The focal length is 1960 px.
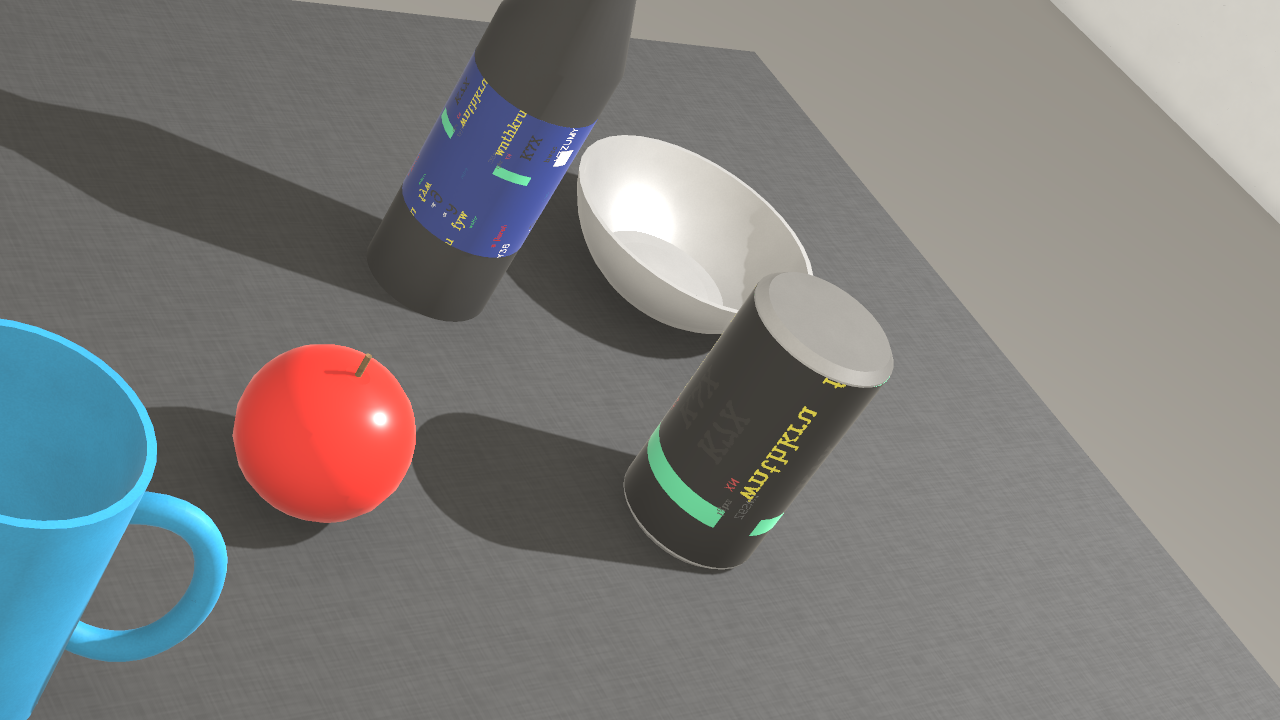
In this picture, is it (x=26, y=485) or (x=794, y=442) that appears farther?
(x=794, y=442)

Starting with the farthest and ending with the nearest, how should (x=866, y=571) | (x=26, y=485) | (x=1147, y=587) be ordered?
(x=1147, y=587) → (x=866, y=571) → (x=26, y=485)

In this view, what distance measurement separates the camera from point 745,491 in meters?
0.81

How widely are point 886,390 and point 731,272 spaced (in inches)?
4.08

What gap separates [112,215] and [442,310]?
149 mm

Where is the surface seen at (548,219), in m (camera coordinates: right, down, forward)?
(-0.046, -0.071, 0.991)

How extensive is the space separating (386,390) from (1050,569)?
40.5 centimetres

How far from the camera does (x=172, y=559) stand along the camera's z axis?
699 millimetres

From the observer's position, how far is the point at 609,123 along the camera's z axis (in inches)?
43.17

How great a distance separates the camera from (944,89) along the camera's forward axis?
11.999 feet

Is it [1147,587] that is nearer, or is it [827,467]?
[827,467]

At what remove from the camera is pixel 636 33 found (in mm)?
3184

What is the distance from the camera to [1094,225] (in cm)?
353.7

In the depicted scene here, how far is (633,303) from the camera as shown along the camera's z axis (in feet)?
3.13

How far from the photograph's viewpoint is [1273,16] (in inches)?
156.98

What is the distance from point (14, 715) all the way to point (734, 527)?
1.064ft

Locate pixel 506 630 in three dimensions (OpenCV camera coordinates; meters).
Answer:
(-0.052, 0.104, 0.757)

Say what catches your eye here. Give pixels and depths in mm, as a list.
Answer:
- can (757, 419): 793 mm
- mug (71, 472): 613 mm
